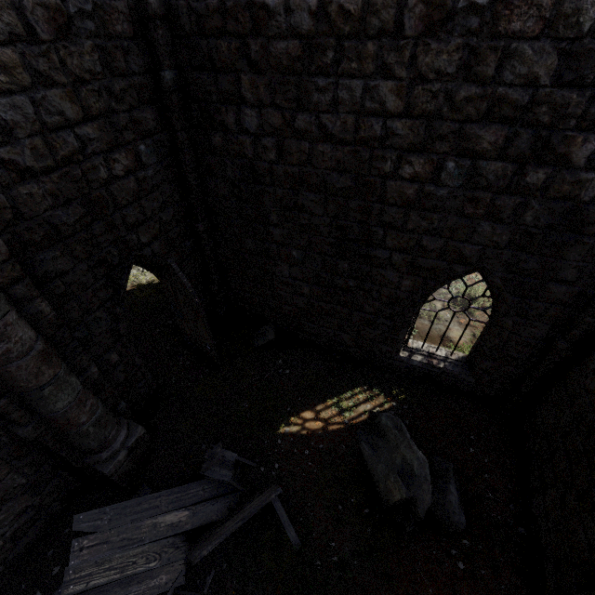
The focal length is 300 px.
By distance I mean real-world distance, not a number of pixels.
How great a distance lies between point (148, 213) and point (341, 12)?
478cm

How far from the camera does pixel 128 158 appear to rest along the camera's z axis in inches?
214

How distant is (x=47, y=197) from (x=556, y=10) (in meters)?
7.10

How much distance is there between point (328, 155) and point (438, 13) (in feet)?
7.58

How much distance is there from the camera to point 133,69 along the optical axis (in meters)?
5.12

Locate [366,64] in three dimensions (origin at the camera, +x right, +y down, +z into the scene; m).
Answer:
(1.04, -3.51, 4.48)

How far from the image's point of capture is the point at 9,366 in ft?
13.2

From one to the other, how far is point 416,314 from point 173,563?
274 inches

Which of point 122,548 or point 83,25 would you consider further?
point 122,548

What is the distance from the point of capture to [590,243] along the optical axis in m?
4.84

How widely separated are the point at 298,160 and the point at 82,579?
7.96 meters

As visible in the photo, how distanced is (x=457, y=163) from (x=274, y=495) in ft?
22.2

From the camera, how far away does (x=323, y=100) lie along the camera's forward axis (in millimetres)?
4973

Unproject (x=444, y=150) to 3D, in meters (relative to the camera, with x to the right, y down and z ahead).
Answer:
(2.36, -2.36, 4.77)

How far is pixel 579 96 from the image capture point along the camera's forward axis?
3896 millimetres

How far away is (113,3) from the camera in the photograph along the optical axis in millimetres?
4578

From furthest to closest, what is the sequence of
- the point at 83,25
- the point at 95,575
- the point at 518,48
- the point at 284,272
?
the point at 284,272
the point at 95,575
the point at 83,25
the point at 518,48

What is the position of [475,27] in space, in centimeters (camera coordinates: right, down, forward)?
(231, -350, 386)

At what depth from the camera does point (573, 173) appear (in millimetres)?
4391

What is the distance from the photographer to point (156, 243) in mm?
6551

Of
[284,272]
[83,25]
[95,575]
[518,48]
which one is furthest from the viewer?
[284,272]

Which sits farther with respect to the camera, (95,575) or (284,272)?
(284,272)

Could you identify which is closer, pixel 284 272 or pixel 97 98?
pixel 97 98
